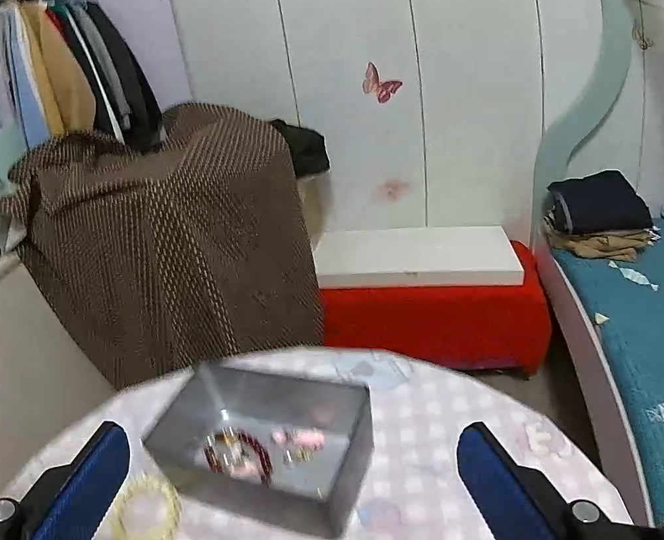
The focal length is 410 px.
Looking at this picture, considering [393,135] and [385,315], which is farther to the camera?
[393,135]

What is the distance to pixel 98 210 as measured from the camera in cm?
66.4

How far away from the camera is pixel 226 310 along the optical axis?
0.700m

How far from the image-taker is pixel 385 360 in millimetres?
388

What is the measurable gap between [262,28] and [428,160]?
675 mm

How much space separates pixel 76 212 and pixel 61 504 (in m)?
0.779

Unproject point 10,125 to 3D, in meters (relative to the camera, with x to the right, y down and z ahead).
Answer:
(-0.787, -0.393, 0.744)

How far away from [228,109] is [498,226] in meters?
0.932

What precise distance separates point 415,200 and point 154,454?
1228 millimetres

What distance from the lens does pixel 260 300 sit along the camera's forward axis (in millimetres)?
859

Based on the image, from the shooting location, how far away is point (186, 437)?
11.50 inches

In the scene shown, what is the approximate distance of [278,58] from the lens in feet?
3.836

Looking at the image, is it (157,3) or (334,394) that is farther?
(157,3)

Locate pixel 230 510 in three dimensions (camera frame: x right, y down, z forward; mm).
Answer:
(-71, 174, 253)

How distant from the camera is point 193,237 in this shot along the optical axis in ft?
2.151

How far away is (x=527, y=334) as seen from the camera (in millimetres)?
1105

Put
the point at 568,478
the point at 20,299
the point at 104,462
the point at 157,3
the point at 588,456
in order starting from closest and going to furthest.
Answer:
the point at 104,462
the point at 568,478
the point at 20,299
the point at 588,456
the point at 157,3

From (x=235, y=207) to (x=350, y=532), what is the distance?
651 mm

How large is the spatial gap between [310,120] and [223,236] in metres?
0.683

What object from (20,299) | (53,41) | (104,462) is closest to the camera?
(104,462)

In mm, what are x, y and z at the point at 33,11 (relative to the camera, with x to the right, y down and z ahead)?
(-768, -738, 712)

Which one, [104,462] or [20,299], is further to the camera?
[20,299]

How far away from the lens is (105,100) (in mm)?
977
